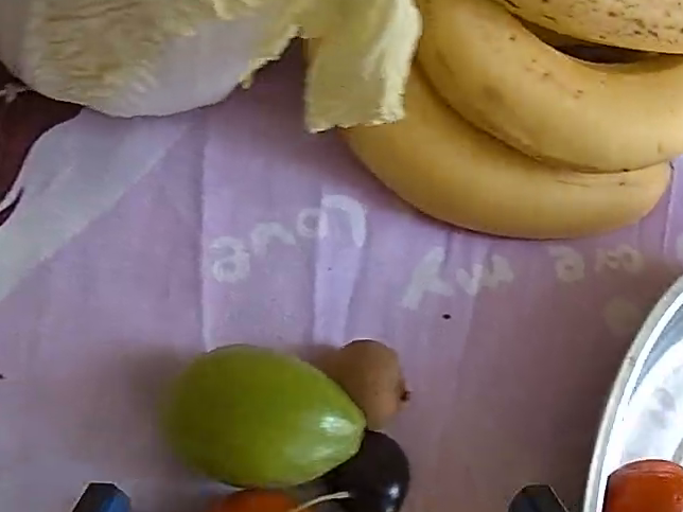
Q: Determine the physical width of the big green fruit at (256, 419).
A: 2.1 in
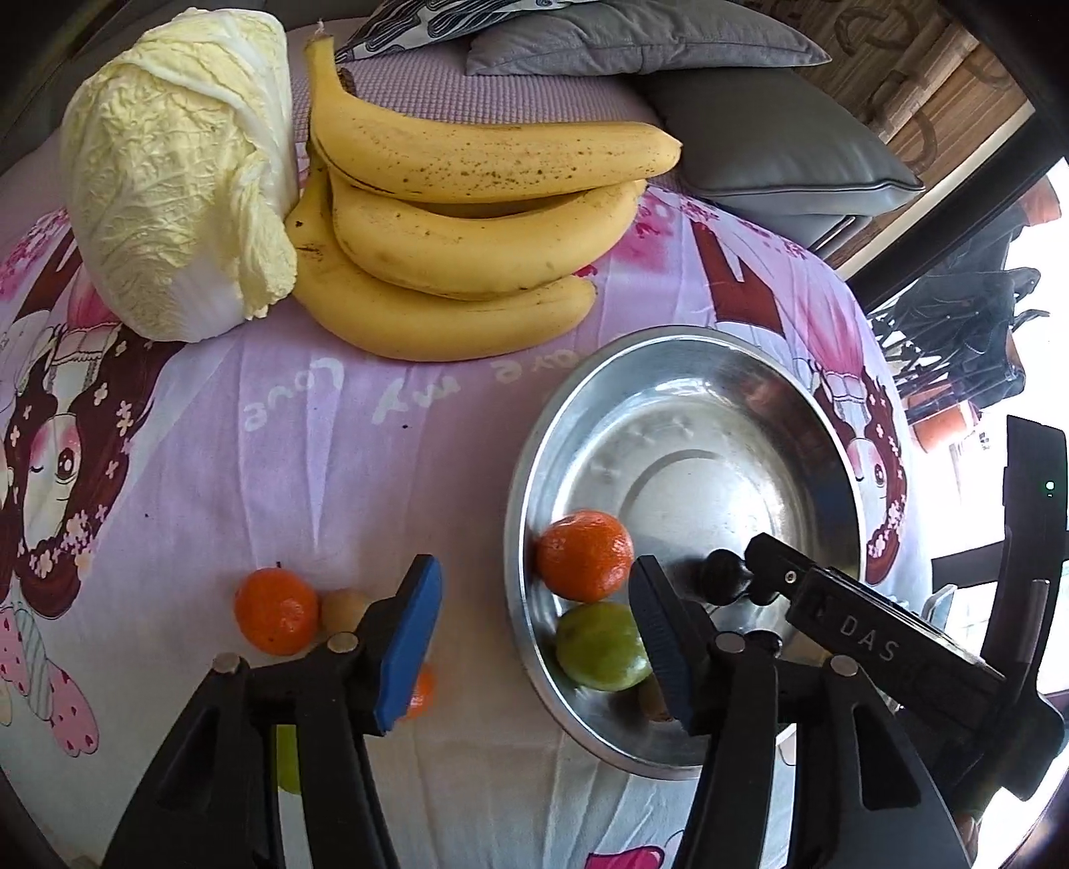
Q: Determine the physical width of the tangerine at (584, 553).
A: 1.6 in
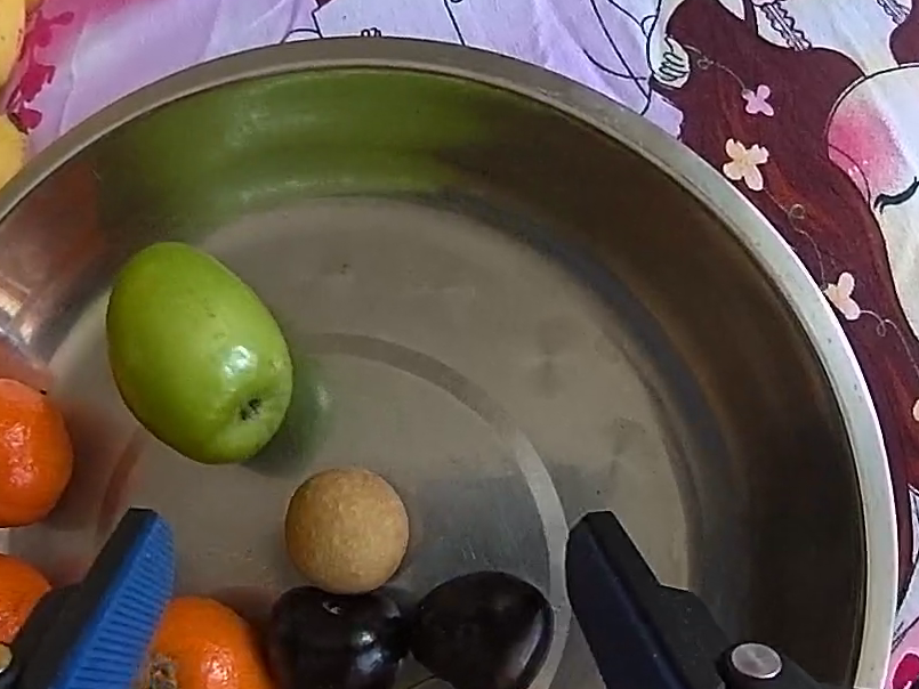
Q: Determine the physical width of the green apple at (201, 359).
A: 1.9 in
